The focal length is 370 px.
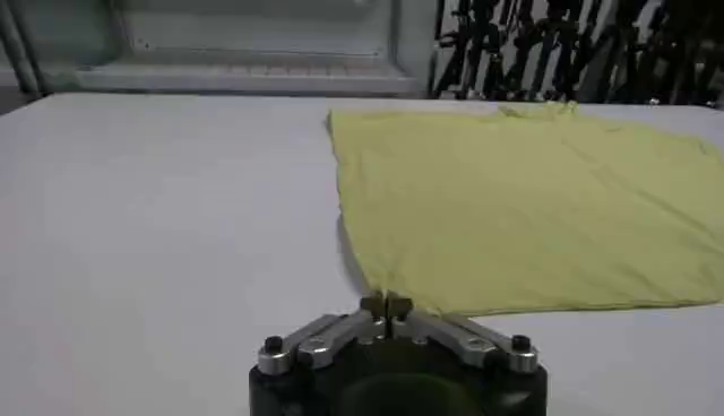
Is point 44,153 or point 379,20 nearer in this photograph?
point 44,153

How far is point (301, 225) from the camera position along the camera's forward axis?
0.303 metres

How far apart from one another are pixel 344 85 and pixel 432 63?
0.809 ft

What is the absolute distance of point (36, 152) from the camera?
39.7 centimetres

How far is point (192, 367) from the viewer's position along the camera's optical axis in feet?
0.612

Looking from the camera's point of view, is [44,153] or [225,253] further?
[44,153]

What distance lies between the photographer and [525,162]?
17.28 inches

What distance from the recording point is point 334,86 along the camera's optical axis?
3.413 feet

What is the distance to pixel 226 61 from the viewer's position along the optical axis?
1146mm

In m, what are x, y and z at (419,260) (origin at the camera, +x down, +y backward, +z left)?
(0.034, -0.267, -0.040)

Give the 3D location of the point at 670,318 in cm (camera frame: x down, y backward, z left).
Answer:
(6.7, -23.6, -19.5)

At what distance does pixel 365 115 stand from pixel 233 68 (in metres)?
0.716

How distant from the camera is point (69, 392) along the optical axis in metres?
0.172

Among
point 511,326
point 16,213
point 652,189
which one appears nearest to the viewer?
point 511,326

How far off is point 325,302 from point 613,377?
163 mm

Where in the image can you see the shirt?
[532,202]

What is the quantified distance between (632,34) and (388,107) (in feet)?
3.883

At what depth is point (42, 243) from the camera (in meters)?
0.266
